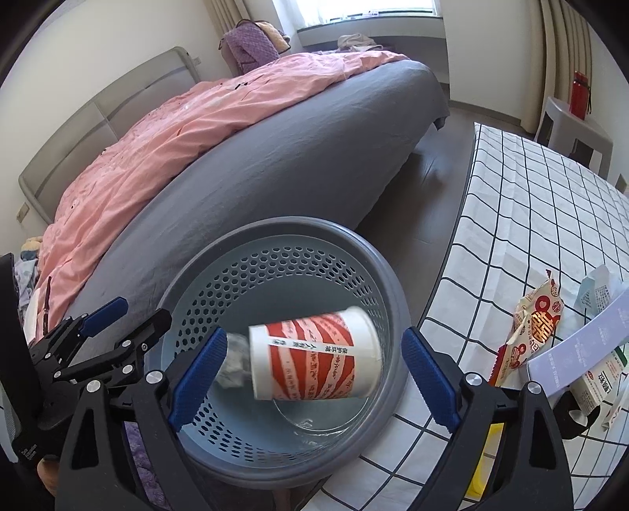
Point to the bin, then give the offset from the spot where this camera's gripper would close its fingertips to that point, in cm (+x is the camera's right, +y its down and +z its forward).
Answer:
(275, 232), offset (-4.5, -7.1, 13.9)

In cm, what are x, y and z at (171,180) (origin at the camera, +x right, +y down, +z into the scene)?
(-27.3, -15.9, 38.4)

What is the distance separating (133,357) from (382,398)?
0.155m

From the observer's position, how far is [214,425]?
20.2cm

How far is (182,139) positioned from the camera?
0.373 m

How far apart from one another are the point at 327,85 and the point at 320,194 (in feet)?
1.081

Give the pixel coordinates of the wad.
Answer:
[232,362]

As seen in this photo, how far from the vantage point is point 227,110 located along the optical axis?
40.9cm

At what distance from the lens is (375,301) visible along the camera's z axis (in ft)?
0.725

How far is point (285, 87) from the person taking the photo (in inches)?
18.06

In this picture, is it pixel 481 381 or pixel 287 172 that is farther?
pixel 287 172

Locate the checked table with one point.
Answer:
(531, 204)

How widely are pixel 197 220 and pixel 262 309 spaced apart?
0.163m

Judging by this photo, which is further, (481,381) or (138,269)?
(138,269)

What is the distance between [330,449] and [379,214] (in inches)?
33.60

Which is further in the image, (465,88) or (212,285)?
(465,88)

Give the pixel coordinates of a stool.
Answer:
[578,130]

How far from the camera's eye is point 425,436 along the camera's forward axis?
0.403 feet

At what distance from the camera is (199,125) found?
1.274 feet

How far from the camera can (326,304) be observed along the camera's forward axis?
0.336 meters

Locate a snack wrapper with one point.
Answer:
(539,318)

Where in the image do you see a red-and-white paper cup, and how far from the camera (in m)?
(315, 358), 0.152 m

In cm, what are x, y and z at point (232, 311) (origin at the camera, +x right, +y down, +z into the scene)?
(-11.6, 6.8, 32.4)
